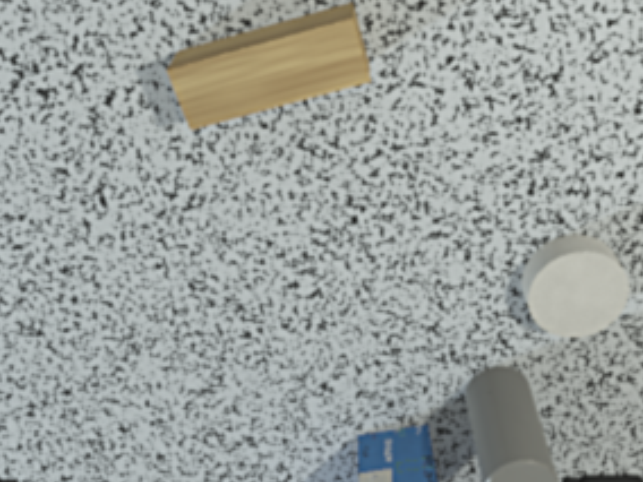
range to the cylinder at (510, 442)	44.8 cm
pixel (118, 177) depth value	45.7 cm
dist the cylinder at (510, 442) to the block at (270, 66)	22.7 cm
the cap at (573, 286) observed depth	45.7 cm
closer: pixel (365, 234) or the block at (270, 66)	the block at (270, 66)
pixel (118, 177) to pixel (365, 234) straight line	13.2 cm
